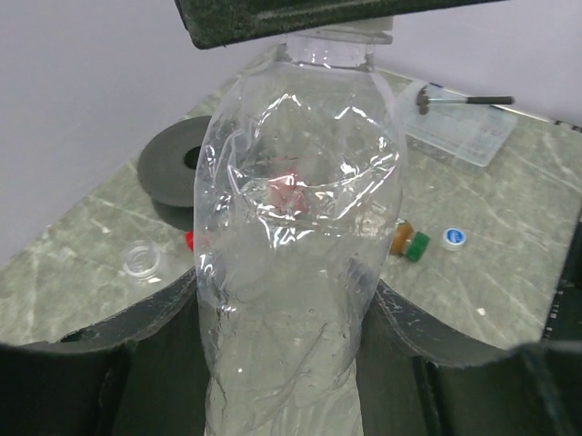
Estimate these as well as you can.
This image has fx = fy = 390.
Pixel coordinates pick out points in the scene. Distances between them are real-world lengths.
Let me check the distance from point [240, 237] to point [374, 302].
Approximately 4 cm.
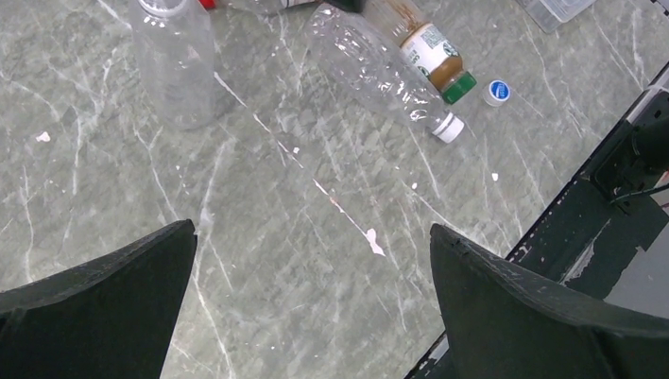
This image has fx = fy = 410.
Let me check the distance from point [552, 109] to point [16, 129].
Approximately 63 cm.
